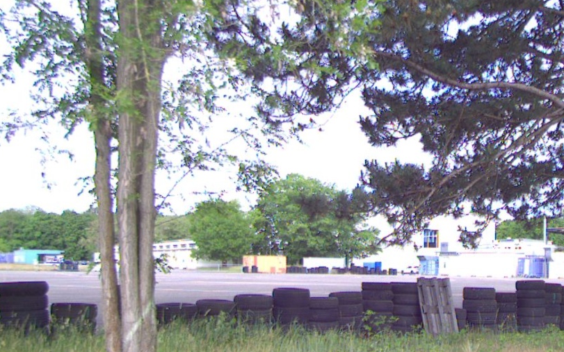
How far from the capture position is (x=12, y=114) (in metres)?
6.33

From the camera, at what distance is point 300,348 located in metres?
8.58

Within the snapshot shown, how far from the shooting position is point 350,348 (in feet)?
29.4

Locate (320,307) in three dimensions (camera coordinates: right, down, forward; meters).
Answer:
(0.65, 2.14, 11.43)

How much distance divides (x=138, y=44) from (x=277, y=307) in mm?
8330

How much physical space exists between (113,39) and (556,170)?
541 inches

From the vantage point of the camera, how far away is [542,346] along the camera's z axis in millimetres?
8572

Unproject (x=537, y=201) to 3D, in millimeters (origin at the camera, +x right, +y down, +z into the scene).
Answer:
(5613, 505, 14583)

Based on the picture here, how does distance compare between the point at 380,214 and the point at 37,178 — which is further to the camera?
the point at 380,214

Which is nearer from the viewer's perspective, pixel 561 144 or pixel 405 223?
pixel 405 223

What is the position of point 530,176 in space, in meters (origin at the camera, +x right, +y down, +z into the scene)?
(4.71, -0.01, 12.61)

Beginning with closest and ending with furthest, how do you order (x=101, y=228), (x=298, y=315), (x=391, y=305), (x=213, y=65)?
(x=213, y=65) < (x=101, y=228) < (x=298, y=315) < (x=391, y=305)

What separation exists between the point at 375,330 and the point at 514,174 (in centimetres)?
577

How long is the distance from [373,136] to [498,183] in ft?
12.8

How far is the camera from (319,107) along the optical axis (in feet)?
29.3

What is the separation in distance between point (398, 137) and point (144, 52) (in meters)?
8.05

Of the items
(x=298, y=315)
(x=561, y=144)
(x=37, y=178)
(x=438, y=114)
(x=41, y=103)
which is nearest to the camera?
(x=41, y=103)

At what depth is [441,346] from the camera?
8.97 meters

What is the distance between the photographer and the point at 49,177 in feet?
22.3

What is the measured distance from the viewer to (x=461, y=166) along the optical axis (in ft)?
35.3

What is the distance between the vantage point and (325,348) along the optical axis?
9.03m

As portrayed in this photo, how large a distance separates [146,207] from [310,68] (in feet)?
8.39

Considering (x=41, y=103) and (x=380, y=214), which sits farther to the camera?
(x=380, y=214)
